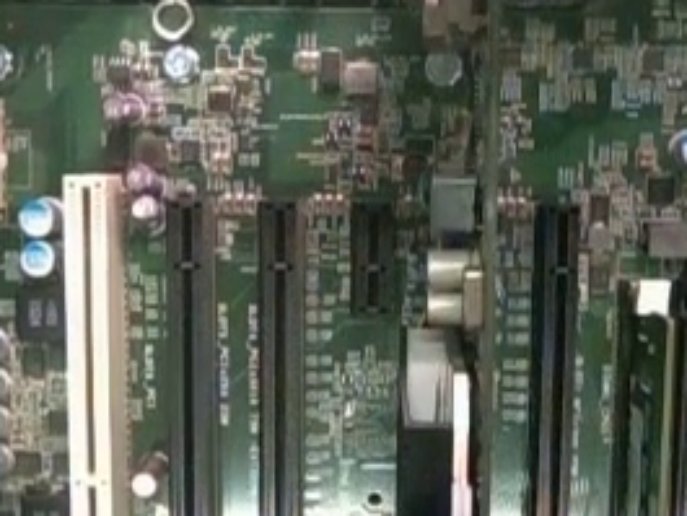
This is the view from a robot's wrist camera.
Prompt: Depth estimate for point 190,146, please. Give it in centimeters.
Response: 23.1 centimeters.

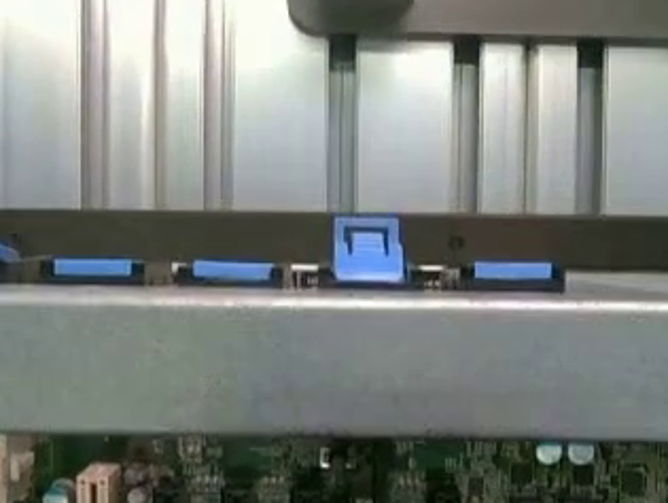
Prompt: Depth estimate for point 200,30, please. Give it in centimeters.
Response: 26.7 centimeters.

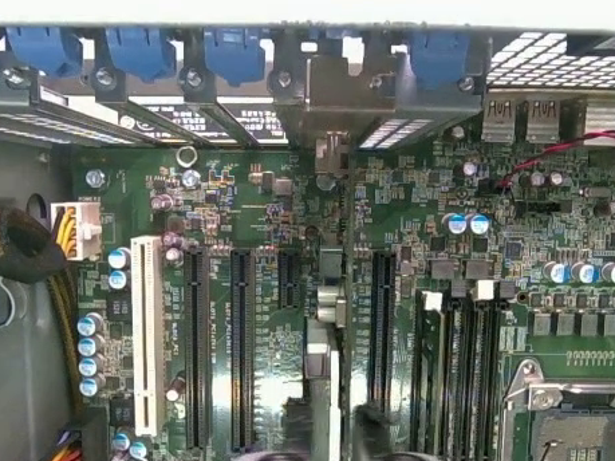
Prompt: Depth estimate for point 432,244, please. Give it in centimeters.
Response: 23.1 centimeters.

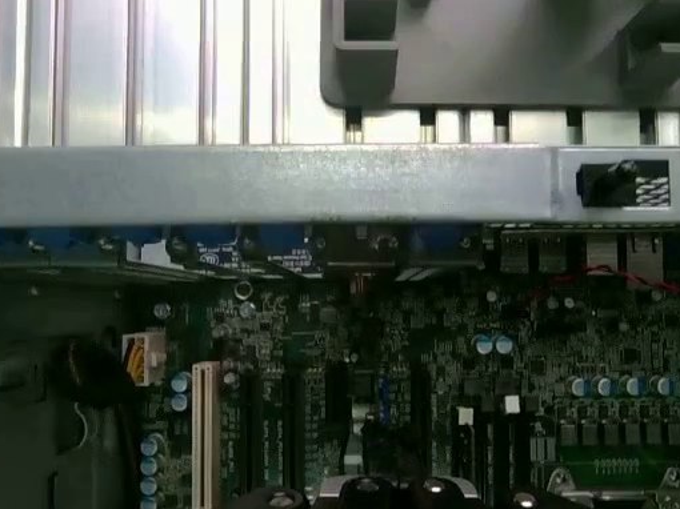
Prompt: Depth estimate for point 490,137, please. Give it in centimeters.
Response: 28.2 centimeters.

